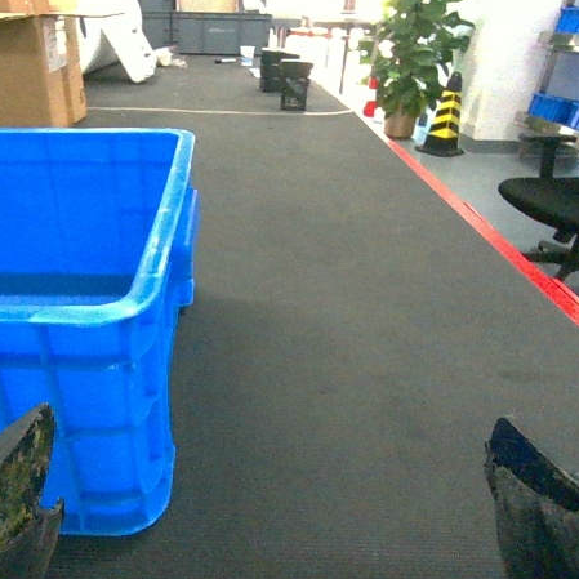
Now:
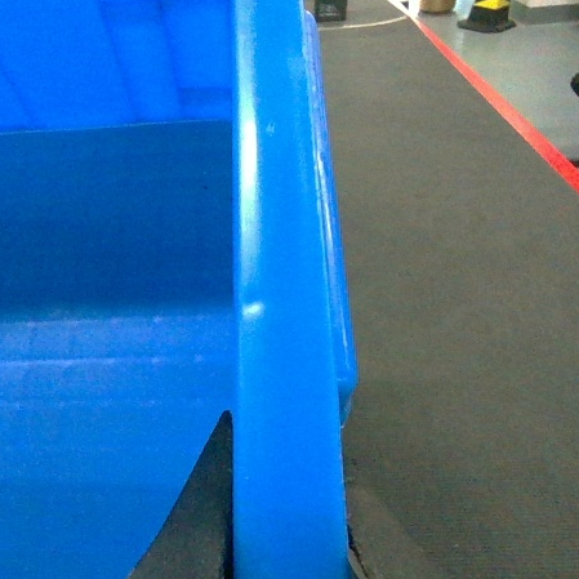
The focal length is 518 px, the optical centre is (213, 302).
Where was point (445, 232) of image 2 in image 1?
[352, 228]
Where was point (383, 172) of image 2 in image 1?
[314, 196]
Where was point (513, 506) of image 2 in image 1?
[363, 352]
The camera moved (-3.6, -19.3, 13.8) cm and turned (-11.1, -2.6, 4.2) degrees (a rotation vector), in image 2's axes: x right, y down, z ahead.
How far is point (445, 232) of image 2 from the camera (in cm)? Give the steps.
Match in image 1: (352, 228)
Lens distortion: small
Corrected for the turn = (352, 228) rotated by (11.1, 2.6, -4.2) degrees = (375, 108)
Parallax in y = 108 − 232 = -124 px
Pixels from centre = 108 − 302 = -194 px
Depth = (focal length × move down − pixels from centre × move ahead) / parallax = (518 × (-19.3) − (-194) × 13.8) / (-124) = (-9997.4 − (-2677.2)) / (-124) = -7320.2 / (-124) = 59.0 cm
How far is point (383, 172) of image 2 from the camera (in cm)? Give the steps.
Match in image 1: (314, 196)
Lens distortion: small
Corrected for the turn = (314, 196) rotated by (11.1, 2.6, -4.2) degrees = (333, 75)
Parallax in y = 75 − 172 = -97 px
Pixels from centre = 75 − 302 = -227 px
Depth = (focal length × move down − pixels from centre × move ahead) / parallax = (518 × (-19.3) − (-227) × 13.8) / (-97) = (-9997.4 − (-3132.6)) / (-97) = -6864.8 / (-97) = 70.8 cm
